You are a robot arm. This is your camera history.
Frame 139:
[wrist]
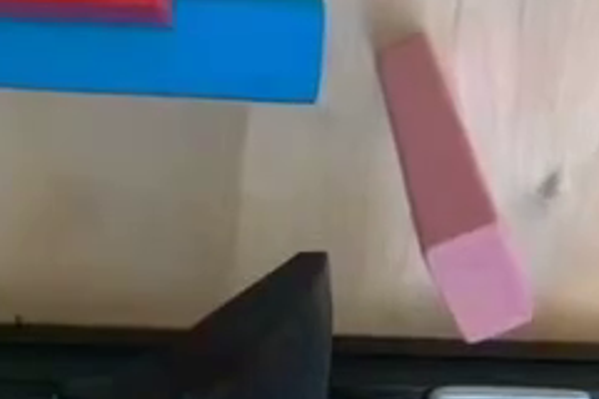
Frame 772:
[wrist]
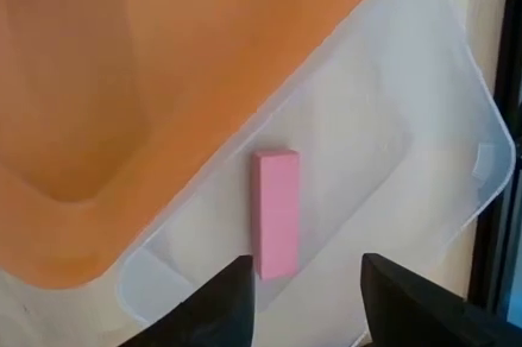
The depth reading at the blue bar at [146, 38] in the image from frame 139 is 17 centimeters.
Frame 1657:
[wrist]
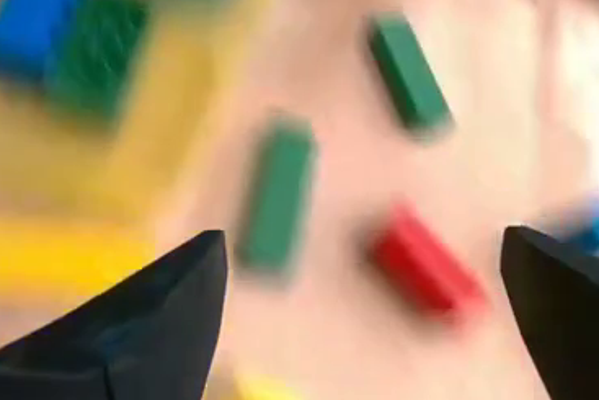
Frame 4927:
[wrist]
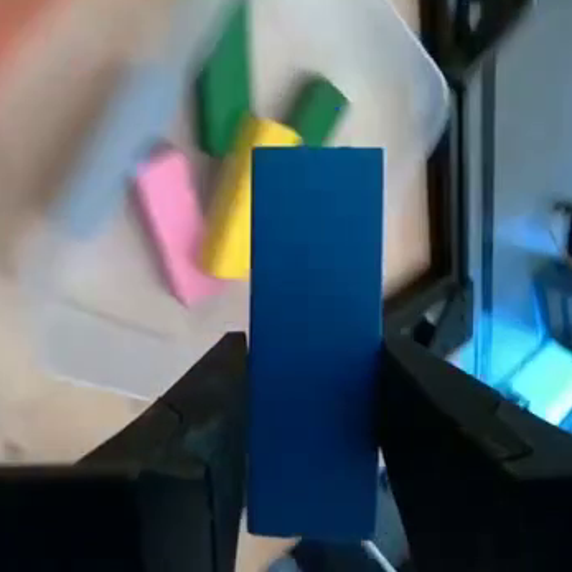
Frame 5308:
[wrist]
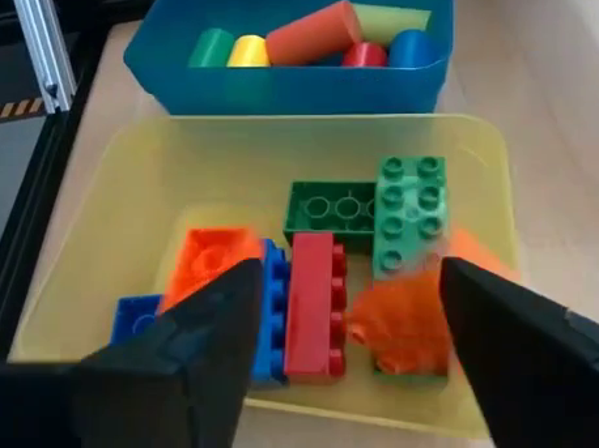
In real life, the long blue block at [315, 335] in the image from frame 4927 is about 7 centimeters long.
